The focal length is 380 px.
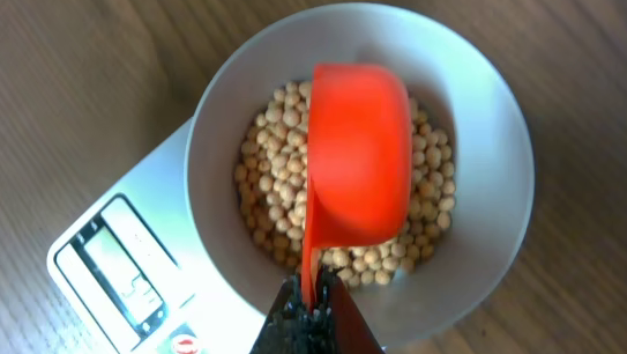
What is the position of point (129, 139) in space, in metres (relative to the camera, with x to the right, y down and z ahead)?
(-0.111, -0.023, 0.221)

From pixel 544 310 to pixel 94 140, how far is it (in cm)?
27.3

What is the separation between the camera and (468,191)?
15.6 cm

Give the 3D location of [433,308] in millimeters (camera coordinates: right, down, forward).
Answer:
(42, 45, 131)

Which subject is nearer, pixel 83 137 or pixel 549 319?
pixel 549 319

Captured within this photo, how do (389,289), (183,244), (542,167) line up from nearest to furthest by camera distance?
(389,289)
(183,244)
(542,167)

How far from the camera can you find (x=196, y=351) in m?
0.186

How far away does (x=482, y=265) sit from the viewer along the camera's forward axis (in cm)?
13.3

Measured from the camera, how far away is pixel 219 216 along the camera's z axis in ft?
0.472

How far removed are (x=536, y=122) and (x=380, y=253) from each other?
0.417ft

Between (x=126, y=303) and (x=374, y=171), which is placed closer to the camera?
(x=374, y=171)

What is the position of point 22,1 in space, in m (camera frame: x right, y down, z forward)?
(-0.190, -0.114, 0.236)

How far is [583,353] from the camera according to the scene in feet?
0.650

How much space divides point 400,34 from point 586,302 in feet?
0.572

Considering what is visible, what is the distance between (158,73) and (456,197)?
0.184 metres

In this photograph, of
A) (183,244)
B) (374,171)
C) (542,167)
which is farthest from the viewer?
(542,167)

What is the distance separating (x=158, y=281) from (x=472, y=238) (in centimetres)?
15.1

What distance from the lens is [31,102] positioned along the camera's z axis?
22.7cm

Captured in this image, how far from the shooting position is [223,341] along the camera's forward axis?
7.27 inches

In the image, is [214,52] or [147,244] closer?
[147,244]

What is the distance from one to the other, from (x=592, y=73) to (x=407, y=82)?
0.134 metres

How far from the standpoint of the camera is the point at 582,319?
0.657 feet

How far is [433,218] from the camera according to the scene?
0.164 metres
